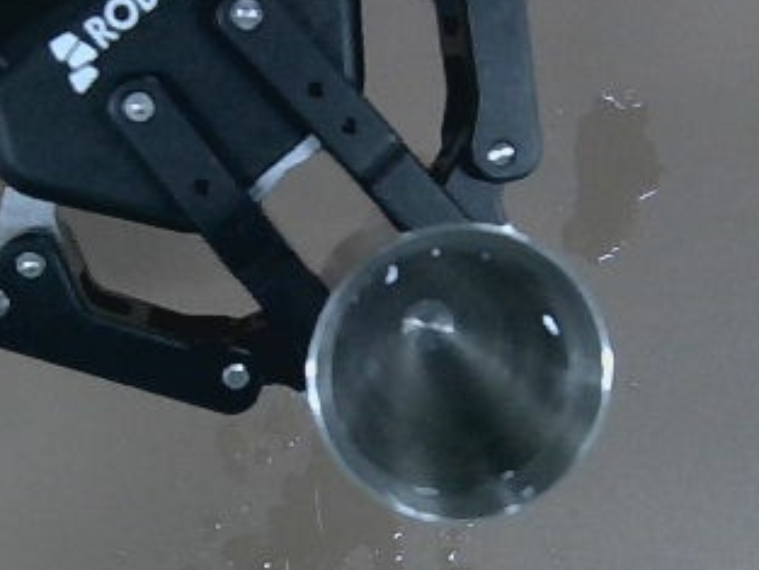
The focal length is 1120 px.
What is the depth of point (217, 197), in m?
0.210
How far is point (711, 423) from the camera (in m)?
0.408
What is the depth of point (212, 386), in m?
0.219
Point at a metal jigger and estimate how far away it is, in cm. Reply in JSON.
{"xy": [459, 365], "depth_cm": 19.9}
